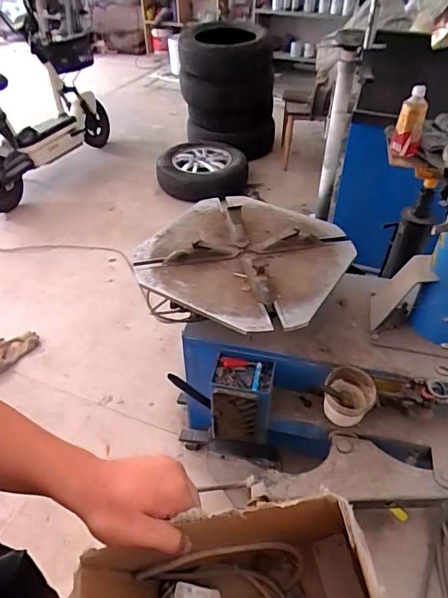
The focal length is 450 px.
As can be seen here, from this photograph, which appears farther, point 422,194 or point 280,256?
point 422,194

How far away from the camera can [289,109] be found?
231.2 centimetres

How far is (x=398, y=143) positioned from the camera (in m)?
1.25

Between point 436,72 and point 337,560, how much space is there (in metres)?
1.09

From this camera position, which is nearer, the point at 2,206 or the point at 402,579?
the point at 402,579

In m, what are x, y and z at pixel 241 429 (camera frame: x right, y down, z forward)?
(0.048, 0.348, 1.195)

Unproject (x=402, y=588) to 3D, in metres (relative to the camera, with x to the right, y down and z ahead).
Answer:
(0.481, 0.780, 1.210)

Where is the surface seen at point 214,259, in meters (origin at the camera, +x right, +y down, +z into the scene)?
(-0.025, -0.102, 1.150)

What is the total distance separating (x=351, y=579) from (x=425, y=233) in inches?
46.29

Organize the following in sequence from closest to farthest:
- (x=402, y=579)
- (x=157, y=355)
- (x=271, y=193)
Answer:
(x=402, y=579)
(x=157, y=355)
(x=271, y=193)

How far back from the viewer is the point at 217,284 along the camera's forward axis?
1.09 meters

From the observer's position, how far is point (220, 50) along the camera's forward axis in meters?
2.01

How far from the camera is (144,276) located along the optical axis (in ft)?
3.65

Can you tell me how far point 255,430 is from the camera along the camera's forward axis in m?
1.18

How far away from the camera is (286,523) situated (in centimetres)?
43.5

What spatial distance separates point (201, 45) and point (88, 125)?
83.1cm

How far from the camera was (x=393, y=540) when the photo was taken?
1292 millimetres

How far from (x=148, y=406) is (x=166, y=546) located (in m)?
1.21

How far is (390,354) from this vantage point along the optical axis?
3.771 feet

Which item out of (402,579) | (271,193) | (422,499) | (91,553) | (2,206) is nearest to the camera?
(91,553)

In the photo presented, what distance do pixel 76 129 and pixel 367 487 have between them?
7.416 ft

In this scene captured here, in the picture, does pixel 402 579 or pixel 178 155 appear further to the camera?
pixel 178 155

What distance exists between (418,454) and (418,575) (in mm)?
367
